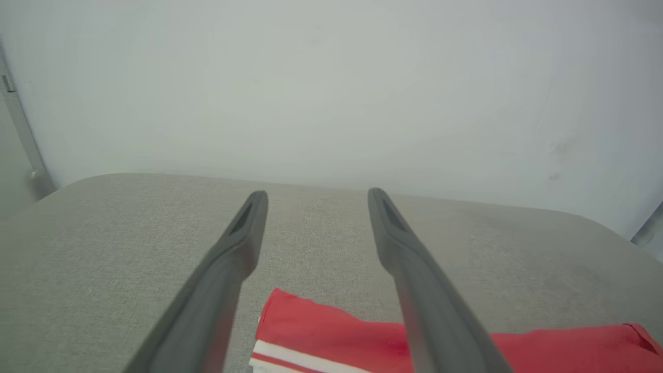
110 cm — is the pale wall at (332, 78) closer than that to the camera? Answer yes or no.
yes
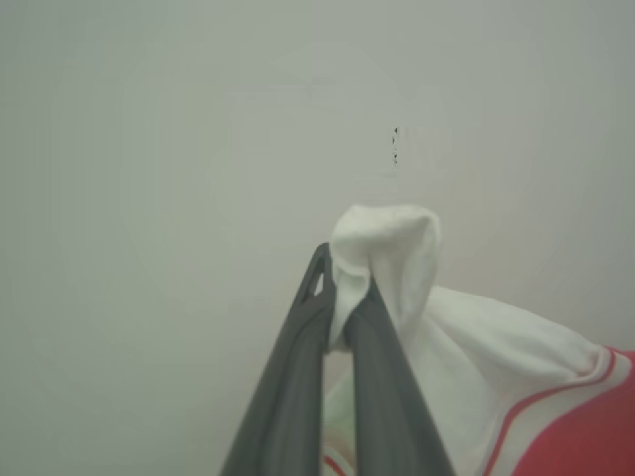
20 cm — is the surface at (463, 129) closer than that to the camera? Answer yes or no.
no
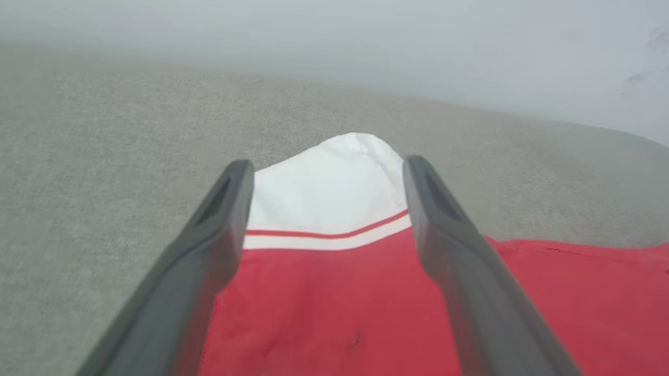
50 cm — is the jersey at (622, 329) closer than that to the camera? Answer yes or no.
yes
